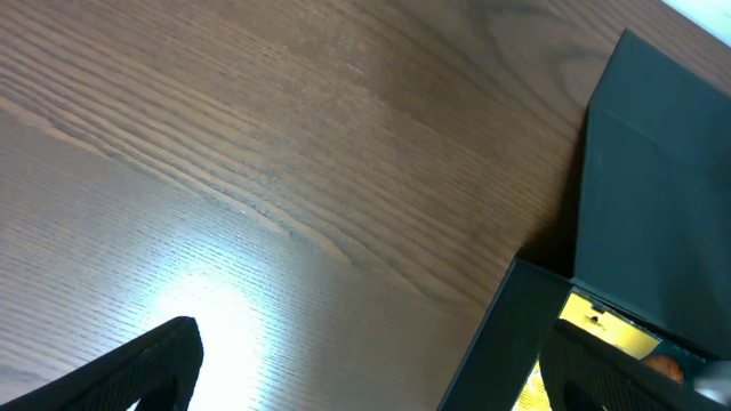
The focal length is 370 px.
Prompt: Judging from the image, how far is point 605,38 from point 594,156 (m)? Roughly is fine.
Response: 0.12 m

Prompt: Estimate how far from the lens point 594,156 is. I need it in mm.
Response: 335 mm

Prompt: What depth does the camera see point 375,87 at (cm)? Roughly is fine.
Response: 32 cm

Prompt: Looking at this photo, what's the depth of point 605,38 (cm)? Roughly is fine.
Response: 35 cm

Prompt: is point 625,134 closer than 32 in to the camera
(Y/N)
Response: Y

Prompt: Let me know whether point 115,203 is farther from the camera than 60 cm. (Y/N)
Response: N

